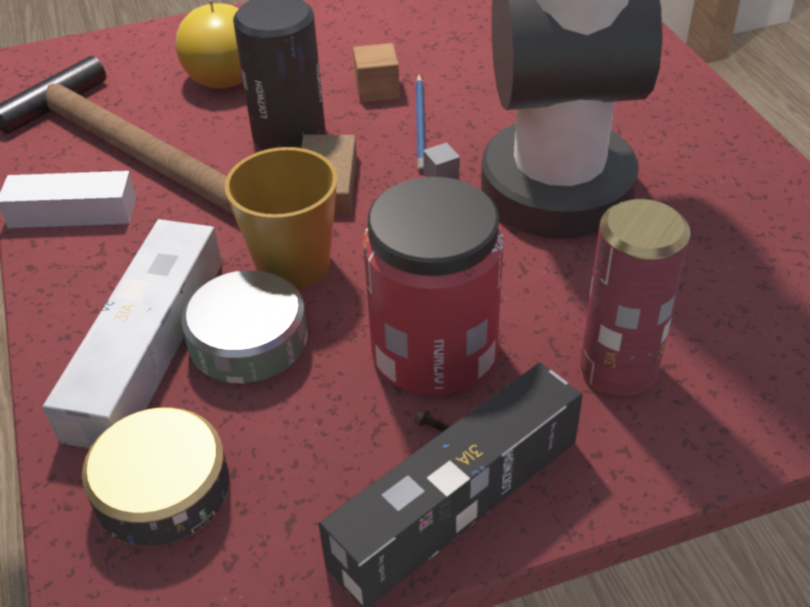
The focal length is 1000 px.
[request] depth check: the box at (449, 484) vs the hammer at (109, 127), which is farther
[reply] Probably the hammer.
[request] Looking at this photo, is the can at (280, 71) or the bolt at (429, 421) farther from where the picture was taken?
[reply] It would be the can.
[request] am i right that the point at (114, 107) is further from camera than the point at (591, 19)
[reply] Yep.
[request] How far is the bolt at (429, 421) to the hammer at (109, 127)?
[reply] Roughly 42.2 centimeters.
